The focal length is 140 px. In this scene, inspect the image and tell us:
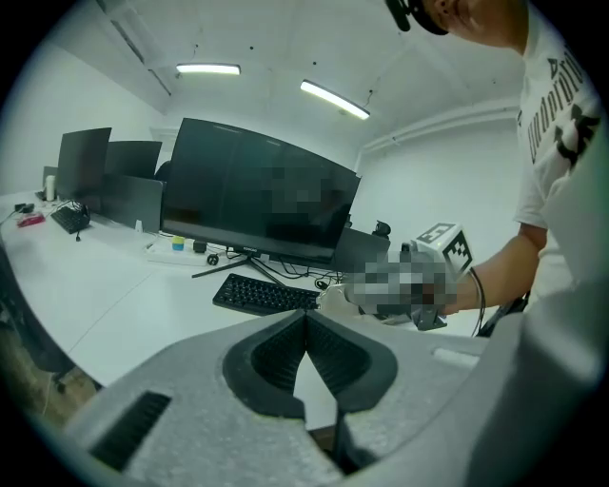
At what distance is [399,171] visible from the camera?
92.83 inches

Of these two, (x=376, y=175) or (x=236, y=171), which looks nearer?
(x=236, y=171)

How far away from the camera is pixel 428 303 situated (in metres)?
0.160

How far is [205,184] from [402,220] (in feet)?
9.050

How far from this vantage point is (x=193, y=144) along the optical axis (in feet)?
1.007

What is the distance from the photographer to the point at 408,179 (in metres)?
2.159

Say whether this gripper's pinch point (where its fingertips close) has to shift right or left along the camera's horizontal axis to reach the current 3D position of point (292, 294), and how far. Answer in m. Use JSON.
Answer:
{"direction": "left", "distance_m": 0.046}

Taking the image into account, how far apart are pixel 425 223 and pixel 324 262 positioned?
2.205m

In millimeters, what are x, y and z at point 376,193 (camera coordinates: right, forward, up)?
(1572, 2888, 1028)

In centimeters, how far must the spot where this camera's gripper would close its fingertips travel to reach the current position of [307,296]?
36.5

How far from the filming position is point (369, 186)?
10.154ft

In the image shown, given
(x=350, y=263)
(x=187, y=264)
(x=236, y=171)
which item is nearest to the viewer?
(x=236, y=171)

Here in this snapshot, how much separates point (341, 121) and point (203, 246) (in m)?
3.785

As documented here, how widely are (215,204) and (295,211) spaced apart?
0.250 m

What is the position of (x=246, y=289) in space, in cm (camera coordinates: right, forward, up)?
(-16.9, 39.3, -14.5)

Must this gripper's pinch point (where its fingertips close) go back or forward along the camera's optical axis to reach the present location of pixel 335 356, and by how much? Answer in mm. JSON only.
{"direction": "back", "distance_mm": 40}

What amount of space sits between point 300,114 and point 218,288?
12.301 ft

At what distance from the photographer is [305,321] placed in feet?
0.332

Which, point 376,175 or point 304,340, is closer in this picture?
point 304,340

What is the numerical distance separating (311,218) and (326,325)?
0.423 metres

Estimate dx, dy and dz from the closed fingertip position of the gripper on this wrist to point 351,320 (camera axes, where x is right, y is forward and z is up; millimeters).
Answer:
(23, -23, 0)

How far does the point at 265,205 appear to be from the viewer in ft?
1.409

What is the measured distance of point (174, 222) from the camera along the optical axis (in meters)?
0.363

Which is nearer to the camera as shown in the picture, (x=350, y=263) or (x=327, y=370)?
(x=327, y=370)

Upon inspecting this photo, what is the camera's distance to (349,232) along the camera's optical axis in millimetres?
683

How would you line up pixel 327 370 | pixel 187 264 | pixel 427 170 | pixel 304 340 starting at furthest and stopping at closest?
pixel 427 170
pixel 187 264
pixel 304 340
pixel 327 370

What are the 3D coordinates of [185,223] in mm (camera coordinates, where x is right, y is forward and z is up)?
(-376, 375, 54)
